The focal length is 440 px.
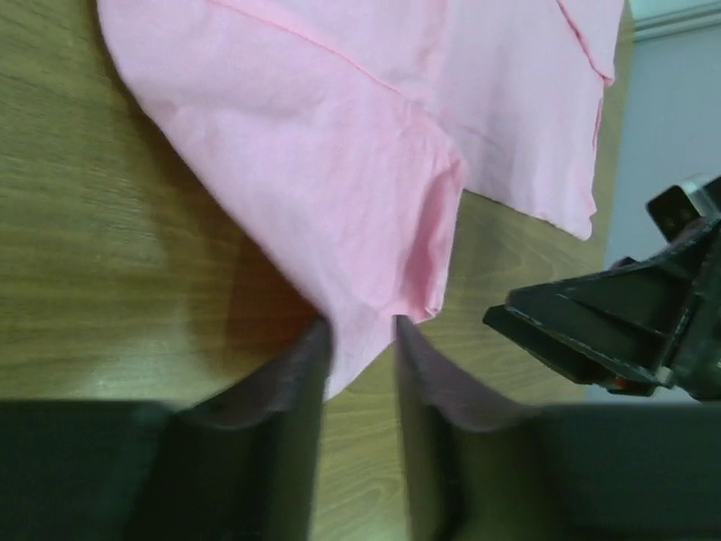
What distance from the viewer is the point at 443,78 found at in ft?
0.900

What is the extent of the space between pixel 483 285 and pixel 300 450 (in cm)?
30.3

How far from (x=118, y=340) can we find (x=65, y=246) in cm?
3.5

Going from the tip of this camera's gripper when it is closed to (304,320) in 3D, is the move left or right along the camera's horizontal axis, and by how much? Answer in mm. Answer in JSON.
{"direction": "left", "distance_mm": 26}

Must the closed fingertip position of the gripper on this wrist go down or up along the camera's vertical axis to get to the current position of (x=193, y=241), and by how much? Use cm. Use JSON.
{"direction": "up", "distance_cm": 2.7}

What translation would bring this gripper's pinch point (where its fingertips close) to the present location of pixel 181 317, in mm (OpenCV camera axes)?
(-65, 1, 14)

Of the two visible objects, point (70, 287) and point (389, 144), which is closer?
point (70, 287)

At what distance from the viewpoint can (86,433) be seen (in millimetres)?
33

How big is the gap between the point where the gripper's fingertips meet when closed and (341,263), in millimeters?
80

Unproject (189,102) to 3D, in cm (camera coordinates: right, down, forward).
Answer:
(-6.1, -5.8, 15.5)

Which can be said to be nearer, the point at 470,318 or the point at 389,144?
the point at 389,144

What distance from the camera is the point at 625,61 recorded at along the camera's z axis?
71.6 centimetres

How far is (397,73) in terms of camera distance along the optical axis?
23.7cm

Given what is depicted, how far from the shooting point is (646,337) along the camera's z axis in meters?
0.230

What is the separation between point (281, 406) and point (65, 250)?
0.323 ft

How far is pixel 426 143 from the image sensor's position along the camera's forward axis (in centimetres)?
26.6

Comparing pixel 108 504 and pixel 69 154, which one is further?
pixel 69 154

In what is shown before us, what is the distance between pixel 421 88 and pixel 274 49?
10.7cm

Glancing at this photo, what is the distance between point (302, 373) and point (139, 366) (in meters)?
0.088

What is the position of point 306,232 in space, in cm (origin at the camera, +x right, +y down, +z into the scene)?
(-2.6, -1.6, 20.5)

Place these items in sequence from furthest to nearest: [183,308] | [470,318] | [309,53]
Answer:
[470,318]
[309,53]
[183,308]

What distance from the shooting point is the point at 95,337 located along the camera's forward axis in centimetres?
14.1

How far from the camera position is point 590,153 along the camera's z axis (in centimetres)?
56.9

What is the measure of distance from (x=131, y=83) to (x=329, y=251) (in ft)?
0.360

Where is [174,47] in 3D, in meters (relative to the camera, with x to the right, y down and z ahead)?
(-0.063, -0.073, 0.148)

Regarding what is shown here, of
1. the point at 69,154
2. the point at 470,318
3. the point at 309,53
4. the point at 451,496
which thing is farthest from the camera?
the point at 470,318

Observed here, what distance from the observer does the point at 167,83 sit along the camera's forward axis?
0.148m
